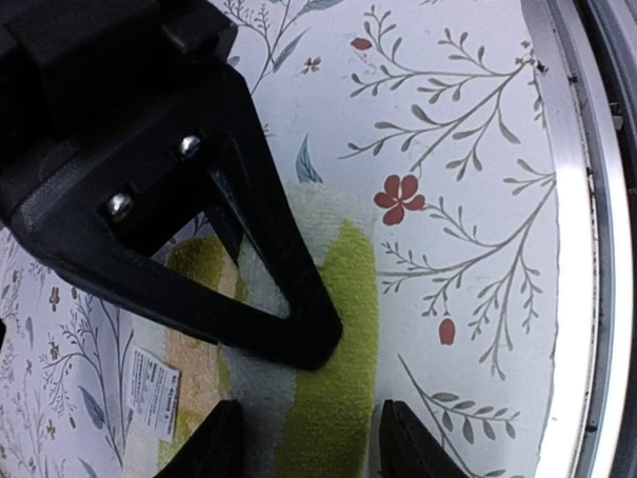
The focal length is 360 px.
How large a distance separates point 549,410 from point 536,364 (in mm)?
16

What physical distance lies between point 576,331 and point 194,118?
0.451 ft

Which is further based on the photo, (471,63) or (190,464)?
(471,63)

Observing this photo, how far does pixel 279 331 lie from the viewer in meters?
0.087

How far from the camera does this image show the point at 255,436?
8.9 centimetres

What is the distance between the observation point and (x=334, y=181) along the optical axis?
5.38 inches

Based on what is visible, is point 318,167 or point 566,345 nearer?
point 566,345

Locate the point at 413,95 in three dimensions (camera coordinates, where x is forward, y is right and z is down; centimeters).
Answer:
(13.2, 3.8, -5.7)

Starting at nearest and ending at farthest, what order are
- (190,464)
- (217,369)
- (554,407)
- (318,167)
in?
(190,464)
(554,407)
(217,369)
(318,167)

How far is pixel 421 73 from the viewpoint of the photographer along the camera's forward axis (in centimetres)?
13.3

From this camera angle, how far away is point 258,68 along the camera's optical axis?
169 millimetres

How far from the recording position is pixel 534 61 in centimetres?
11.5

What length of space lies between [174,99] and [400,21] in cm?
12.1

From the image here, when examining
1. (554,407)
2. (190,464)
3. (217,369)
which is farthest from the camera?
(217,369)

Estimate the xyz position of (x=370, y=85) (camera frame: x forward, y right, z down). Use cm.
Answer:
(14.1, 2.2, -6.5)

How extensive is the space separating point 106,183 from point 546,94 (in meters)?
0.160

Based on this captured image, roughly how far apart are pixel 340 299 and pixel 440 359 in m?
0.039

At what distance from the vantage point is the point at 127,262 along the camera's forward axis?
0.068 m

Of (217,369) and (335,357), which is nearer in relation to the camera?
(335,357)

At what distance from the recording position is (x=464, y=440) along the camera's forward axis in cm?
9.6

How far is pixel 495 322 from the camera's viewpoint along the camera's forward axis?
10.3cm

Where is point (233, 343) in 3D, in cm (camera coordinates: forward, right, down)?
(8.1, -2.0, 2.5)

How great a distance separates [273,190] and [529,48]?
0.400ft
